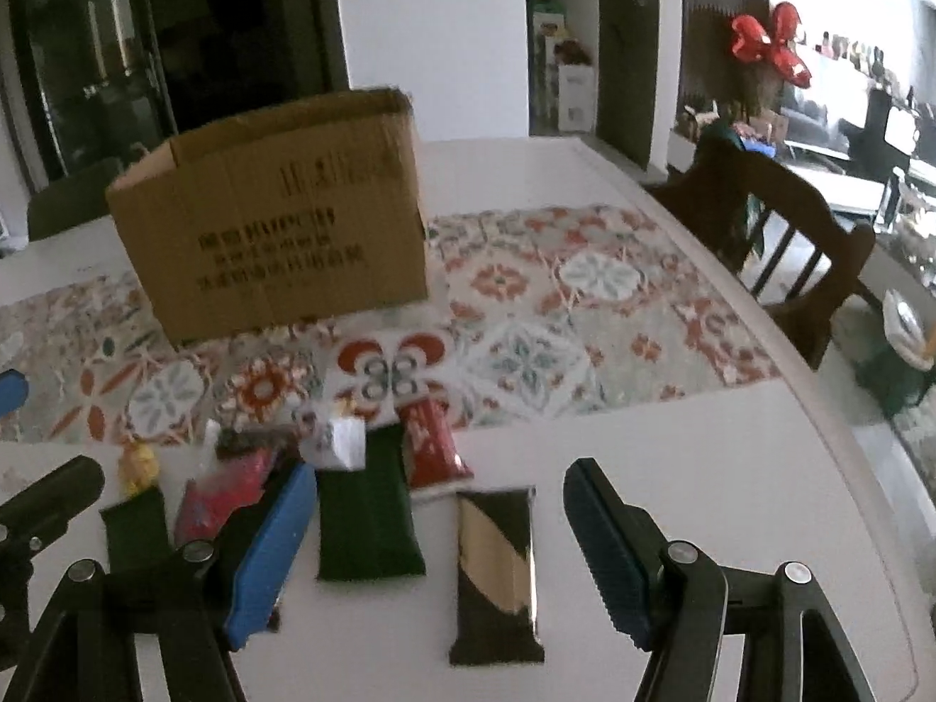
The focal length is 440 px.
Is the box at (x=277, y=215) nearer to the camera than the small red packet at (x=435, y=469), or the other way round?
The small red packet.

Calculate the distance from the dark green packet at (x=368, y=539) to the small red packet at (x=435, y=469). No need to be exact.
2 inches.

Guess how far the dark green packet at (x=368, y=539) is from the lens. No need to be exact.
8 inches.

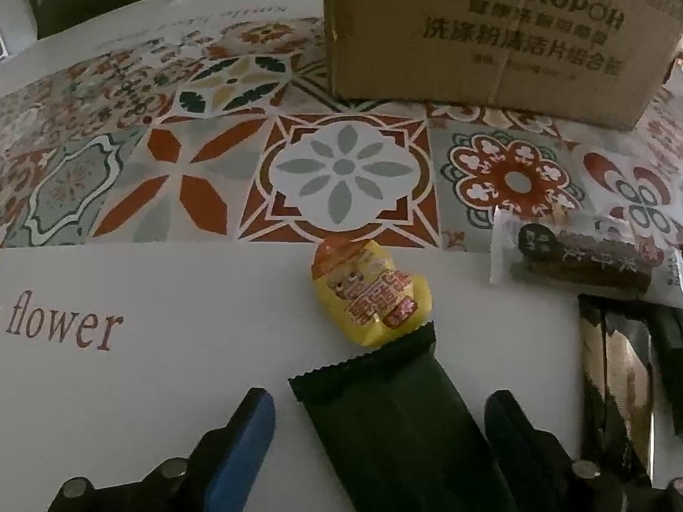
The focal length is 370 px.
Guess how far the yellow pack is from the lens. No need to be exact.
5 inches.

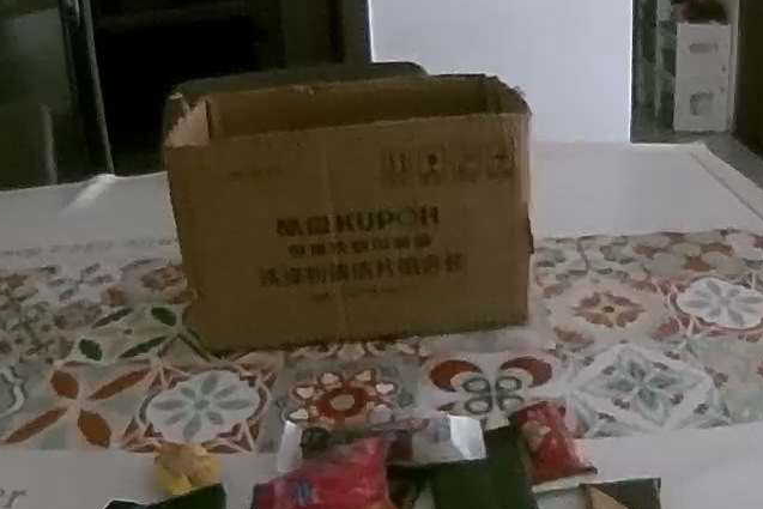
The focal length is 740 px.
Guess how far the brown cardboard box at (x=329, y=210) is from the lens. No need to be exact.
18 inches.

